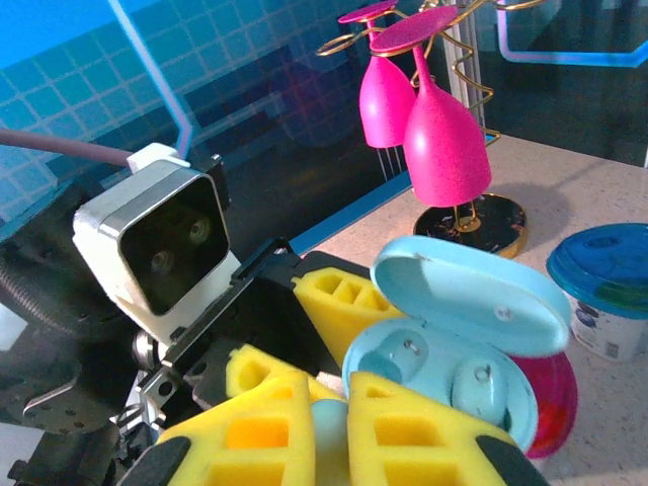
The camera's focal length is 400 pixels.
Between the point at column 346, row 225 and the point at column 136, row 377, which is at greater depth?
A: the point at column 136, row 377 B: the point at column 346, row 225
B
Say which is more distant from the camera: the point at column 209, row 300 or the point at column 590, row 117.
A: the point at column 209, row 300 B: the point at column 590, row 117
B
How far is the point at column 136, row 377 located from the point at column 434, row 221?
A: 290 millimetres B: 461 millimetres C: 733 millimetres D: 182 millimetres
B
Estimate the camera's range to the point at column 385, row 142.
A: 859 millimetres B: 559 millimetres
B
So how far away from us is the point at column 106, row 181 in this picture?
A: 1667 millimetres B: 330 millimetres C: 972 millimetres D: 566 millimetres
D
